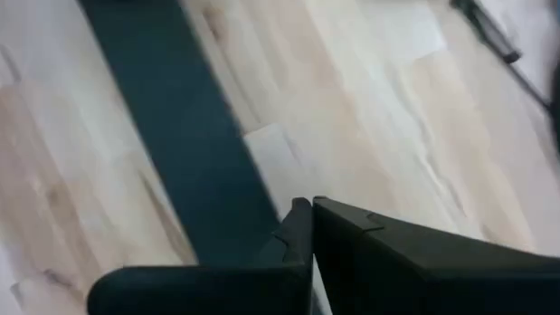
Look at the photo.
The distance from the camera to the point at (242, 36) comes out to twenty-one centimetres.
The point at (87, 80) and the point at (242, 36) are eleven centimetres apart.
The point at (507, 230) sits twenty-two centimetres from the camera.
